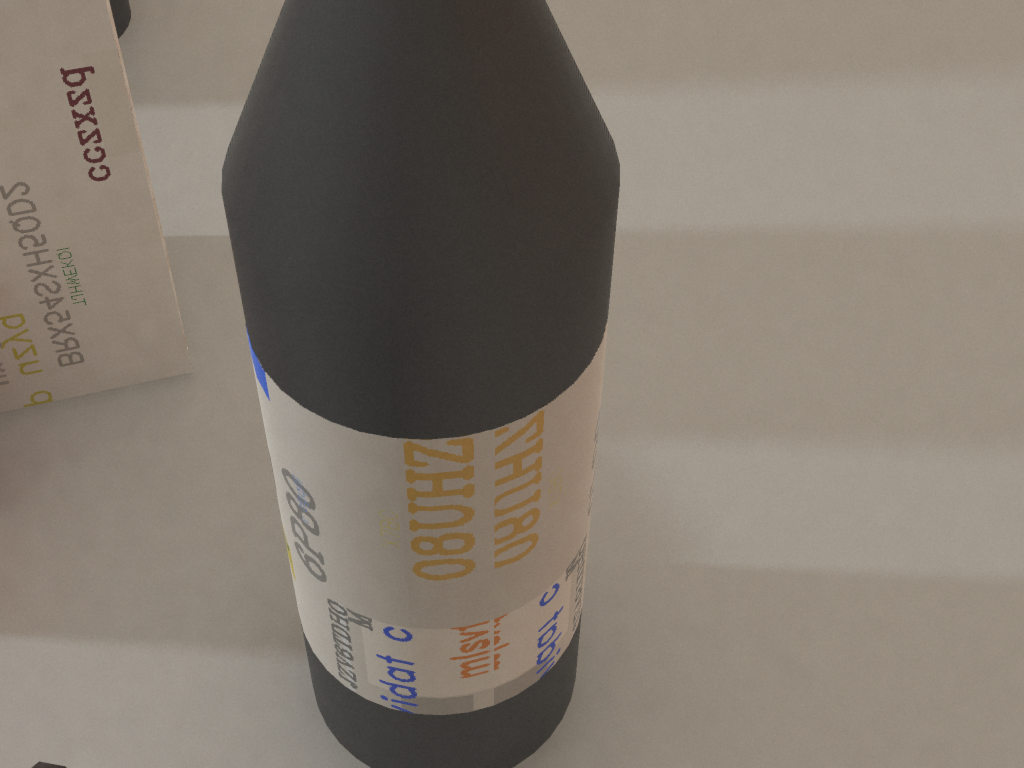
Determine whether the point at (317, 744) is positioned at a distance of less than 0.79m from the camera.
Yes
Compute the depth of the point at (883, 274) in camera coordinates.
0.525m
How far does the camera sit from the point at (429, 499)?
0.295m
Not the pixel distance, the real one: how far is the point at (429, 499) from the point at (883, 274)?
0.282m
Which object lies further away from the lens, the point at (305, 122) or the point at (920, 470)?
The point at (920, 470)
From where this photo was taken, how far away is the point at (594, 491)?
0.459m
